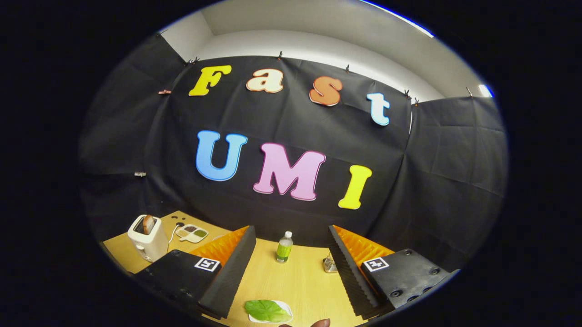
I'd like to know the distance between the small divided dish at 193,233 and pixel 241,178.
18.6 inches
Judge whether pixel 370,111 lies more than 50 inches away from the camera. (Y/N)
N
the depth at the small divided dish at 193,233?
23.7 inches
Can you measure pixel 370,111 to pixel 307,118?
17.3 inches
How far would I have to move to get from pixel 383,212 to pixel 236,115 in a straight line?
47.0 inches
